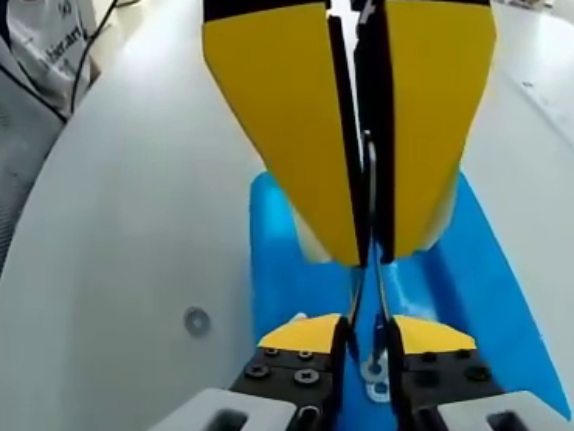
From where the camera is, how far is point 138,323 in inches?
7.20

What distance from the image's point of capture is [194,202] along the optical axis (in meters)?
0.238

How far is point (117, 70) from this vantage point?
392 mm

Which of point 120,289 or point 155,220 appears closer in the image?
point 120,289

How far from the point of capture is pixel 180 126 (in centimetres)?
29.7

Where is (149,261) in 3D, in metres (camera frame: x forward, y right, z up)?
(0.209, -0.095, -0.033)

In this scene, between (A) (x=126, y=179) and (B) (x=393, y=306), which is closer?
(B) (x=393, y=306)

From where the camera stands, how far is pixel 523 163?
0.241 metres

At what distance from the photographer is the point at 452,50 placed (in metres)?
0.043

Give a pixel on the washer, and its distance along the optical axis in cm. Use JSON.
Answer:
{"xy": [199, 323], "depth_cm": 18.3}

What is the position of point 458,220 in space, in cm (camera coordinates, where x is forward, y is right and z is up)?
(17.1, 9.8, -0.5)

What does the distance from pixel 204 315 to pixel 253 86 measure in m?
0.165

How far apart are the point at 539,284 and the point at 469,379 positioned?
164 millimetres

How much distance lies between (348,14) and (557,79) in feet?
1.214

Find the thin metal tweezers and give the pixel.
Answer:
(380,286)

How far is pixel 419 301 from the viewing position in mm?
178

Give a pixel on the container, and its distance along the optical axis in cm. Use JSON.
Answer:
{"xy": [492, 304], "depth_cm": 13.9}

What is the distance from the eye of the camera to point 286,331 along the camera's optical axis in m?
0.098

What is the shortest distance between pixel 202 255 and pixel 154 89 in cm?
24.0

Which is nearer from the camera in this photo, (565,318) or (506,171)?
(565,318)
